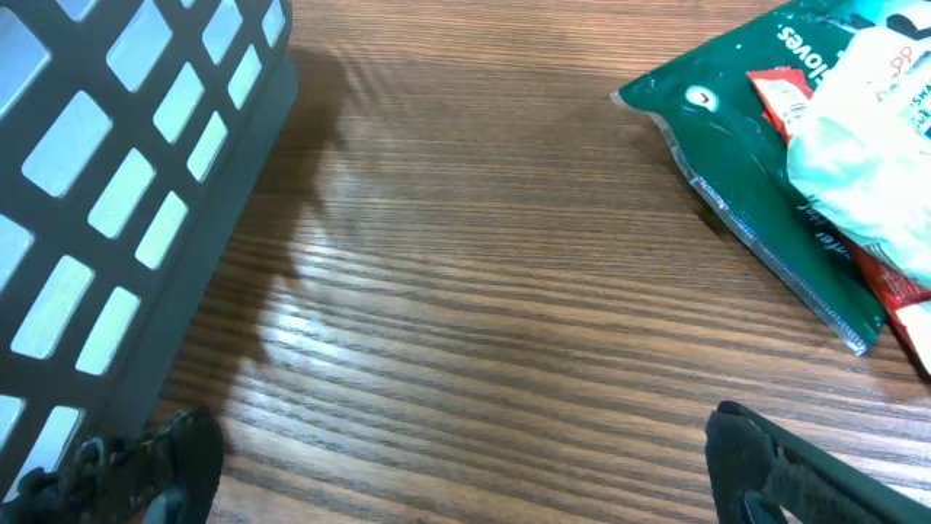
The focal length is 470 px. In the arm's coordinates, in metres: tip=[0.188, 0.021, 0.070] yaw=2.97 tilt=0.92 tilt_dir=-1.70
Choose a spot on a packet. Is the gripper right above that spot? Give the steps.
Packet: at (696, 95)
Spot straight below the gripper: (476, 460)
Offset right in the image ~ 0.101 m
Offset up in the image ~ 0.151 m
Image right, in the arm's axes = (cos(yaw), sin(yaw)) = (cos(2.97), sin(2.97)) = (-0.985, 0.171)
Image up, in the arm's axes = (-sin(yaw), cos(yaw)) = (-0.171, -0.985)
Move = offset right * image right + offset up * image up = 0.101 * (-0.985, 0.171) + 0.151 * (-0.171, -0.985) = (-0.125, -0.131) m
New position = tip + move = (0.188, 0.021) + (-0.125, -0.131) = (0.063, -0.110) m
Distance to move = sqrt((-0.125)**2 + (-0.131)**2) = 0.181 m
Lined up (within 0.02 m)? 0.181 >= 0.02, so no
